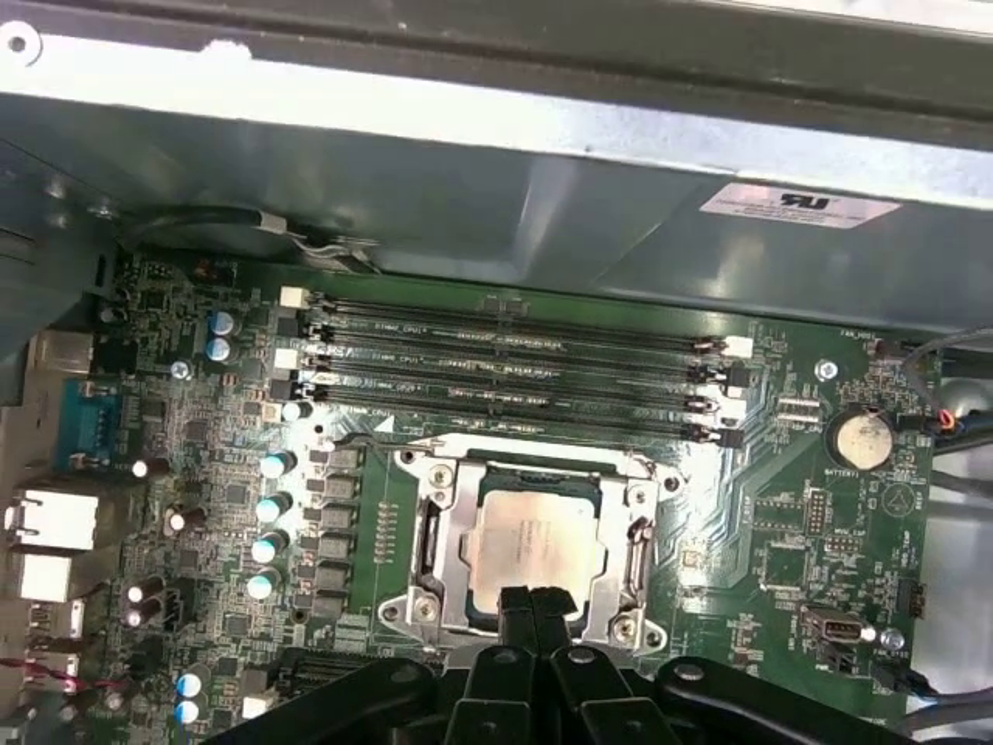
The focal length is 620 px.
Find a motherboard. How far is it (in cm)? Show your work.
Position in the image: (363, 453)
Edge pixels: (146, 497), (925, 497)
Size in pixels = 925 - 146 = 779 px
Real size ≈ 27.9 cm
Distance = focal length × real size / size in pixels = 620 × 27.9 / 779 = 22.2 cm
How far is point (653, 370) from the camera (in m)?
0.218
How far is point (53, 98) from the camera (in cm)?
6.9
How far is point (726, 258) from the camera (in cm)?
14.9
